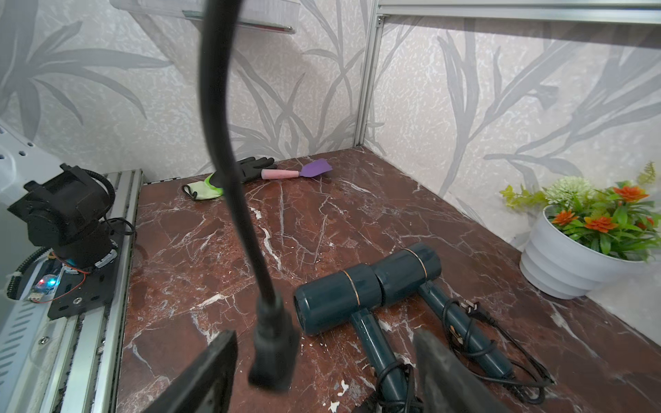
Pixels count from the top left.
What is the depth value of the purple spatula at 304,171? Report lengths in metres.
About 0.670 metres.

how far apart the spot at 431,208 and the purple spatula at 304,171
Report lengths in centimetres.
About 35.6 centimetres.

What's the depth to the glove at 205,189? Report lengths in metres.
About 0.570 metres.

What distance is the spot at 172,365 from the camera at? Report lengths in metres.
About 0.293 metres.

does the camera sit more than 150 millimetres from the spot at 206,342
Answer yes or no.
Yes.

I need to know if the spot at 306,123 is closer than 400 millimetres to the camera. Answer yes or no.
No.

